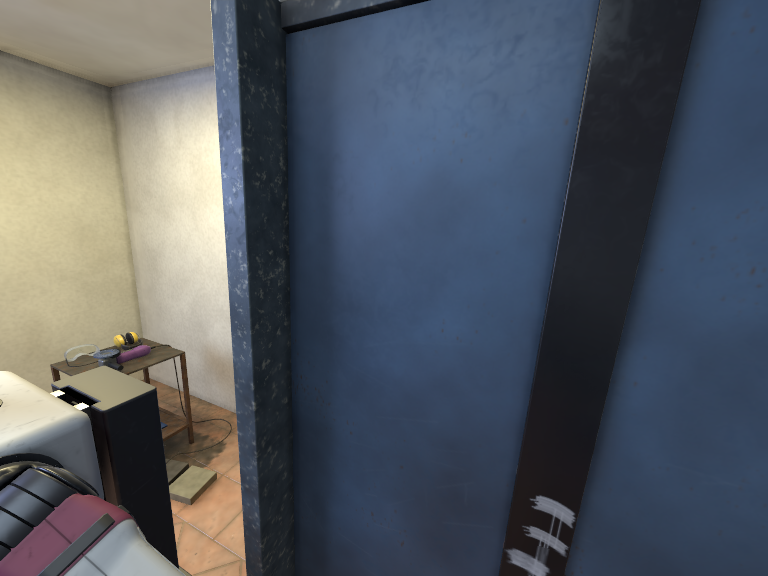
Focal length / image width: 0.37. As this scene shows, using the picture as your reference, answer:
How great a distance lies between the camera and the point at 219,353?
252.8cm

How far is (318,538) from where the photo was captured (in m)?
1.037

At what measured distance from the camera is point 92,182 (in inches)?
96.80

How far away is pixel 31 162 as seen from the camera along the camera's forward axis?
2144 millimetres

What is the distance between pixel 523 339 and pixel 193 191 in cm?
254.3

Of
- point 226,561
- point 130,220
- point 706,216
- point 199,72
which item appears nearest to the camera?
point 706,216

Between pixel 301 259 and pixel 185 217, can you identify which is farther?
pixel 185 217

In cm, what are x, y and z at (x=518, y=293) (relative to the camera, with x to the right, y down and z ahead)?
(28.1, 1.2, 63.6)

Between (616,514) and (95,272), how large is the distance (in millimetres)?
3536

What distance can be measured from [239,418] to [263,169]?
0.676 meters

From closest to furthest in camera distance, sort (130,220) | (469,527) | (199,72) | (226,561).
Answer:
1. (469,527)
2. (226,561)
3. (199,72)
4. (130,220)

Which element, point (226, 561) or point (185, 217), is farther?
point (185, 217)

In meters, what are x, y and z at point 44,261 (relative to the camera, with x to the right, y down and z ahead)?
(-2.533, -0.198, 2.270)

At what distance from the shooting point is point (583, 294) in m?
0.571

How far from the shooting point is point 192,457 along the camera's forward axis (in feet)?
6.895

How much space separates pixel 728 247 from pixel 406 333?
0.596m

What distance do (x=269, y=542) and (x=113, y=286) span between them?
2.780 metres

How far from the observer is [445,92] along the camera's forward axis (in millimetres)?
623

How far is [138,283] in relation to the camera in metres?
2.824

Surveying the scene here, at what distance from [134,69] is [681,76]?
3012mm

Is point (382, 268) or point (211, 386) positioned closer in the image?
point (382, 268)

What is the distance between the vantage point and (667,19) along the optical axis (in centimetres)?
46.1

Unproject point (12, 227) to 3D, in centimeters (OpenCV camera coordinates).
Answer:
(-257.0, -41.9, 210.5)
